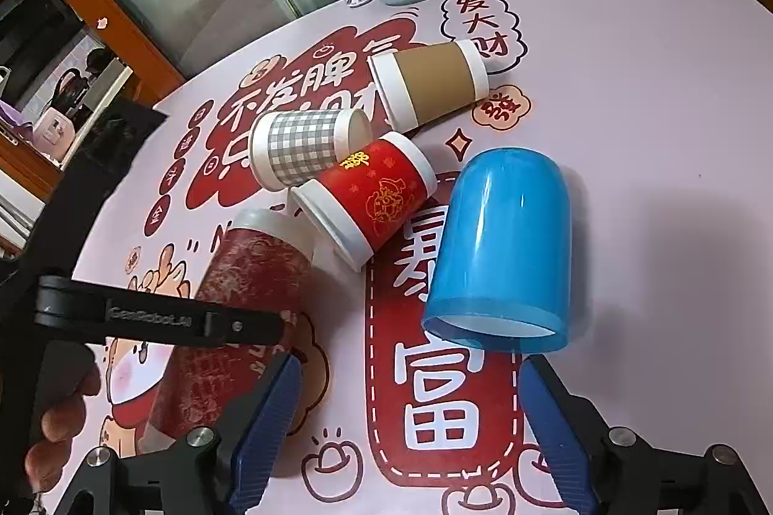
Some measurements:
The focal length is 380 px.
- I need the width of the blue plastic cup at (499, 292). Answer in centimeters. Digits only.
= 6.6
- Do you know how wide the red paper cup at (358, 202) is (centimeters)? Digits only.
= 5.7
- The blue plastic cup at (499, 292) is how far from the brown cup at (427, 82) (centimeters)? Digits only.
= 18.4
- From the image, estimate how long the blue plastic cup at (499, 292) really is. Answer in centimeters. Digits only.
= 11.5
